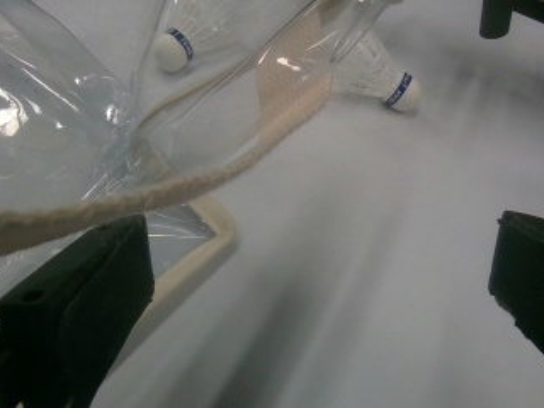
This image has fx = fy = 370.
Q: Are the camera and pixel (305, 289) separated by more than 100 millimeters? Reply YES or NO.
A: YES
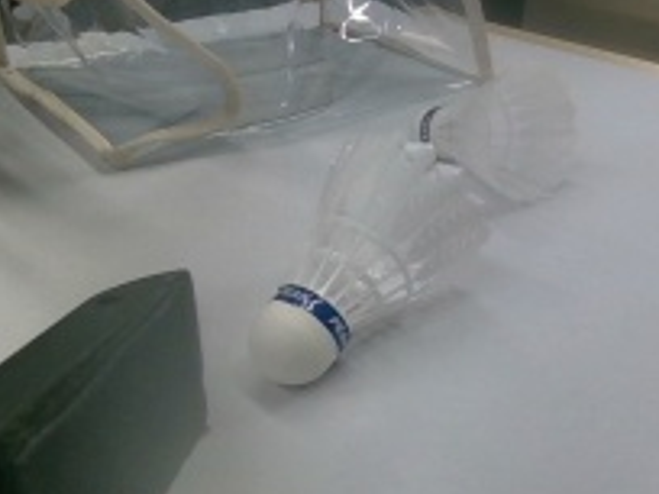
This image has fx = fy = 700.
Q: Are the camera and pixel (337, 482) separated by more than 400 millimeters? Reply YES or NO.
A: NO
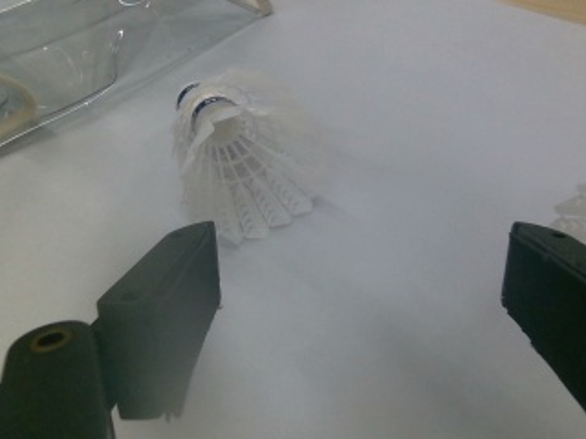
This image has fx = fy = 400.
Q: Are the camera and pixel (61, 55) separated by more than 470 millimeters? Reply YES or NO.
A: NO
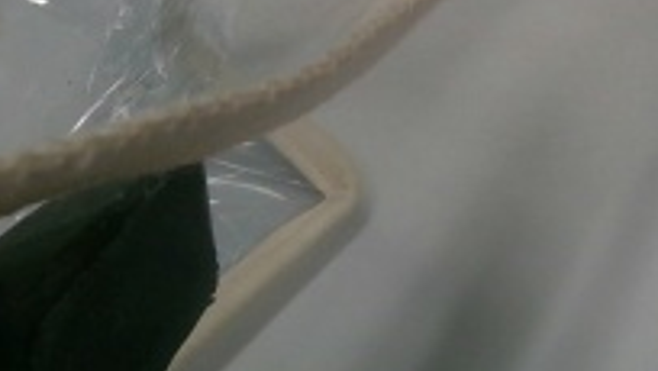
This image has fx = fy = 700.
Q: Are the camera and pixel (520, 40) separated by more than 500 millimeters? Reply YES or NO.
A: NO
